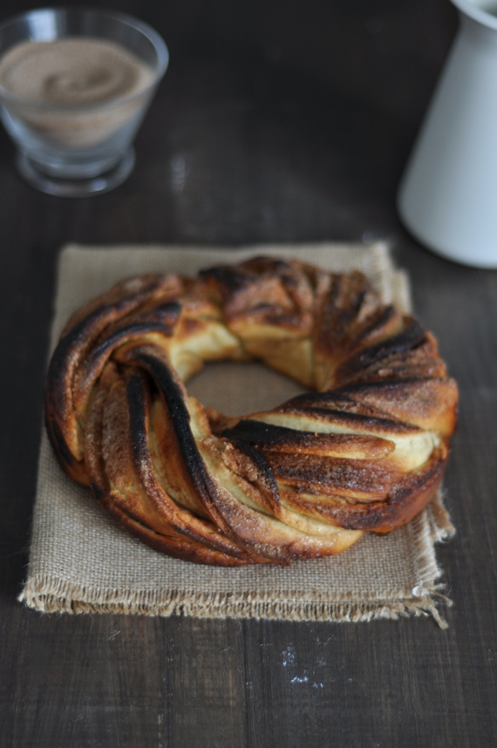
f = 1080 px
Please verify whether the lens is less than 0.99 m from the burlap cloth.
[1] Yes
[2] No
1
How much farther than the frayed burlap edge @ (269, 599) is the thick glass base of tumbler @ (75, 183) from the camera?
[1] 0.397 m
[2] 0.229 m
2
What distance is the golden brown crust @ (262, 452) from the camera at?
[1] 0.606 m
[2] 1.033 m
1
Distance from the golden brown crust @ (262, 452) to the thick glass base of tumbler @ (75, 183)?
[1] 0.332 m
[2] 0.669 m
1
